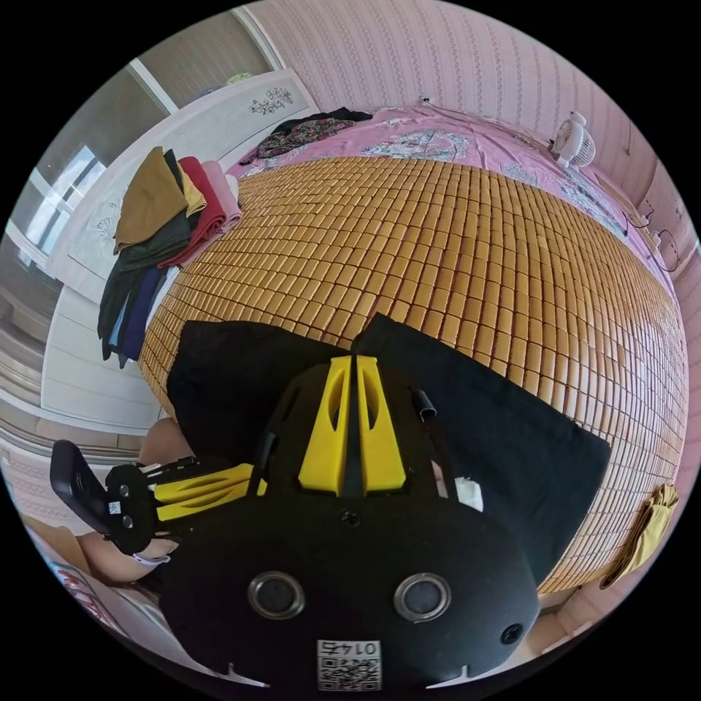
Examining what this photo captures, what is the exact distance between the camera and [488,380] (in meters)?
0.24

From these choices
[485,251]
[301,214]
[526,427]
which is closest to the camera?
[526,427]

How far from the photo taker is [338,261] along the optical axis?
1.169ft

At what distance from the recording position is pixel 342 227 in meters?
0.39

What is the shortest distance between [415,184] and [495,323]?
0.40 metres

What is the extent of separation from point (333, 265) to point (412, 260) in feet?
0.47

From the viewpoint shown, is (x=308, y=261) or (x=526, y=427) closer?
(x=526, y=427)

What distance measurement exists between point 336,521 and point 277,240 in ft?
1.70

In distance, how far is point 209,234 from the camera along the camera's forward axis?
0.46 m

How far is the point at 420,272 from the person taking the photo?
0.32 meters

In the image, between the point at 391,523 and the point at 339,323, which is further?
the point at 339,323

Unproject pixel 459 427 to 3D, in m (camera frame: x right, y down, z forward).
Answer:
(0.133, 0.088, 0.227)

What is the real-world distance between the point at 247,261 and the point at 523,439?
0.63 m

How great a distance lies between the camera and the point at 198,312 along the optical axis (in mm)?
423

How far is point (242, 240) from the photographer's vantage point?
46.2cm

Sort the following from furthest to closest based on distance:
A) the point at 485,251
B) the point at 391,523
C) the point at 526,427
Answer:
1. the point at 485,251
2. the point at 526,427
3. the point at 391,523

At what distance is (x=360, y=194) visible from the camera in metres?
0.41

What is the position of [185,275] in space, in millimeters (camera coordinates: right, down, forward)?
(-544, -264, 503)

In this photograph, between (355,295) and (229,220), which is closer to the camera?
(355,295)

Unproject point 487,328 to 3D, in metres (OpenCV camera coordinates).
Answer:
(0.198, -0.043, 0.264)

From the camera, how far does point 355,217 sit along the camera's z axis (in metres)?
0.38

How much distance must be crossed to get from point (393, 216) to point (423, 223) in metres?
0.07

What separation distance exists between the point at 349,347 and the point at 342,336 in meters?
0.02
